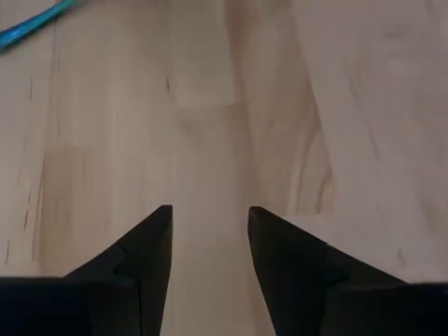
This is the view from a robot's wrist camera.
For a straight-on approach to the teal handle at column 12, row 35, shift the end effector 5.6 inches left and 2.9 inches up.
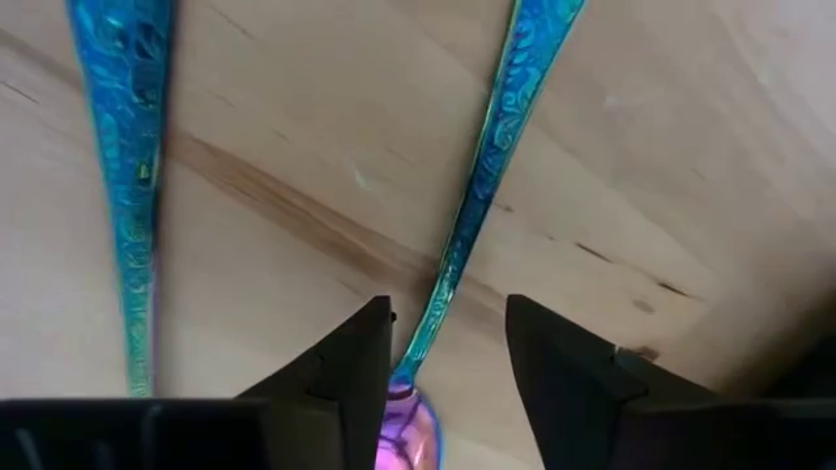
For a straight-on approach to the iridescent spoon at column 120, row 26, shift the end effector 2.7 inches left and 2.6 inches up.
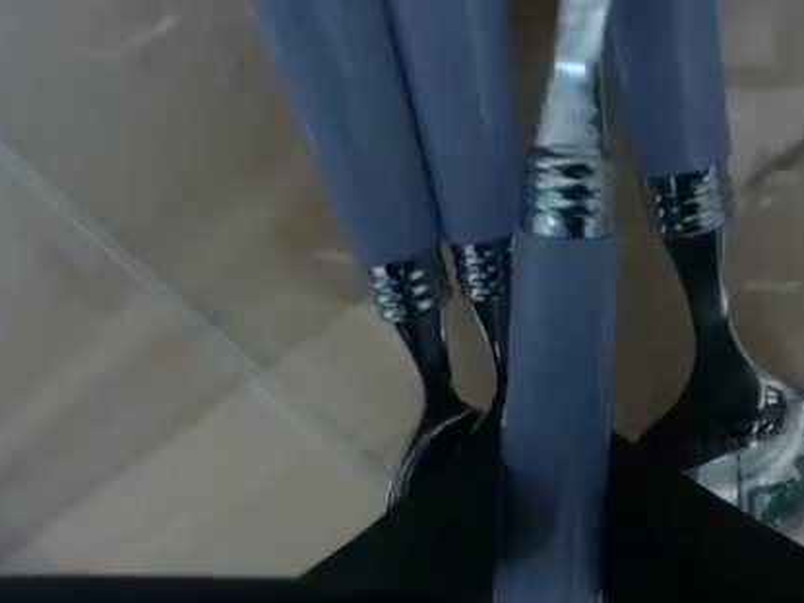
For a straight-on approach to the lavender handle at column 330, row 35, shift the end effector 1.1 inches left and 2.6 inches up.
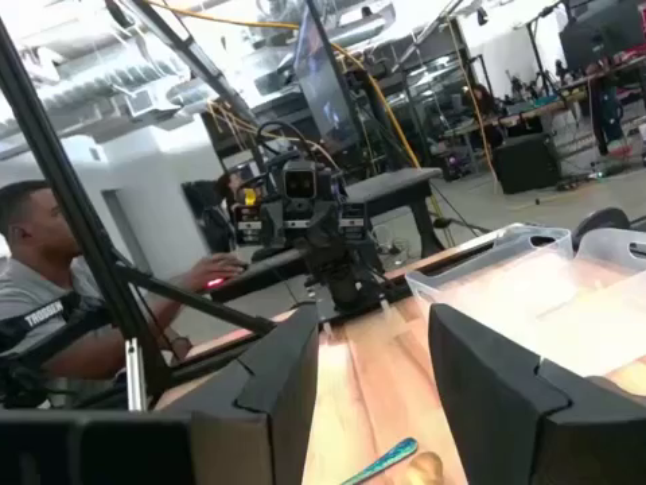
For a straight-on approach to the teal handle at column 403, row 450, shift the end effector 1.9 inches right and 10.3 inches down.
